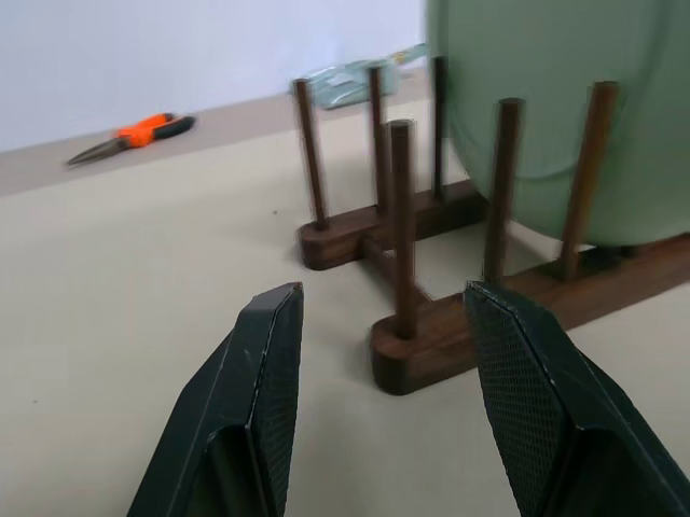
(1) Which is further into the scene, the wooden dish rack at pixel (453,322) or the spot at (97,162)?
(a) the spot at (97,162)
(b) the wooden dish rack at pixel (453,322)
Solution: a
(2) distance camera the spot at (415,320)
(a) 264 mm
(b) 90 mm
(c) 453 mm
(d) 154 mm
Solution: d
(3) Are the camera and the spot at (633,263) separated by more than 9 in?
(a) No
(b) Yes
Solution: a
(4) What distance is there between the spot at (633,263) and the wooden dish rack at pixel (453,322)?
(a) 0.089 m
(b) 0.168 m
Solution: a
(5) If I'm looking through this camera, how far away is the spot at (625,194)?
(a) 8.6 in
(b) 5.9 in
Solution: b
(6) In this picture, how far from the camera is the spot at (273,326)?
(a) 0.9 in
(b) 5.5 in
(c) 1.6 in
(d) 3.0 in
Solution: d
